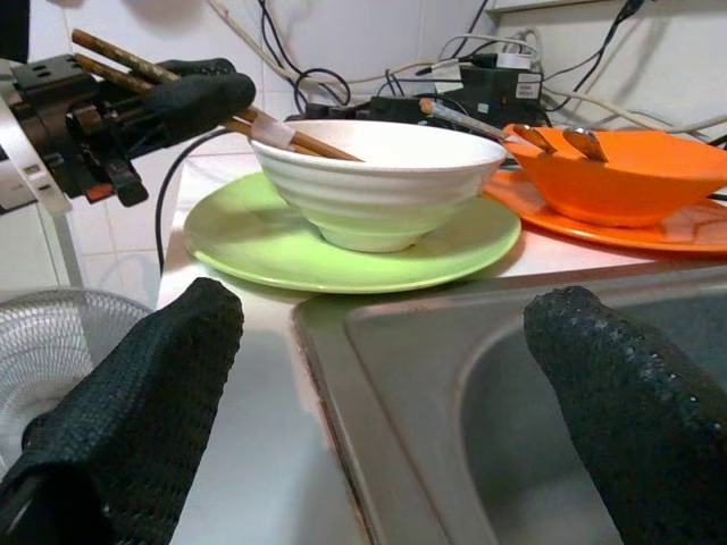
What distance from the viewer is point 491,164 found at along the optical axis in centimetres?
25.3

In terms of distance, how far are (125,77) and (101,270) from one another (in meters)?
0.744

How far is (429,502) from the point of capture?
0.432 feet

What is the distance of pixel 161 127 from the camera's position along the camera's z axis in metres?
0.224

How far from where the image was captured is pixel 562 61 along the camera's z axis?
2.332ft

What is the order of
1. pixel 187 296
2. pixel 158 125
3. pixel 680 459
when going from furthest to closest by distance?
pixel 158 125 → pixel 187 296 → pixel 680 459

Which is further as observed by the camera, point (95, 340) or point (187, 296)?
point (95, 340)

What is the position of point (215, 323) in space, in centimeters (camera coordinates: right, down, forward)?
(-2.8, 1.0, 8.6)

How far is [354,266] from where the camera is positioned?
25.5cm

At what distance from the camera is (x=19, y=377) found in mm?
725

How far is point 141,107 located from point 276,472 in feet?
0.593

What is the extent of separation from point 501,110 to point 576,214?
0.383 metres

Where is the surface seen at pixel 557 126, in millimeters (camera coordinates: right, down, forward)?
(296, -218, 699)

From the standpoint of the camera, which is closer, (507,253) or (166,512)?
(166,512)

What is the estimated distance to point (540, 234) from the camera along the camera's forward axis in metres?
0.344

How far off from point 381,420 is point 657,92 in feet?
1.982

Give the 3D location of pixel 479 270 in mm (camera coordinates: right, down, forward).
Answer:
(70, 1, 277)

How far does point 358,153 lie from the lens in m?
0.352

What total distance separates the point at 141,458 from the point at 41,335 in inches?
32.82

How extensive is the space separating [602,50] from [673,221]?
351 mm

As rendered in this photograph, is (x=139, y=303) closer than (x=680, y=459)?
No

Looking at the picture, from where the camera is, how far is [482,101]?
701 millimetres

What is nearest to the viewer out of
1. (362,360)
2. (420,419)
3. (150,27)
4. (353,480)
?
(353,480)
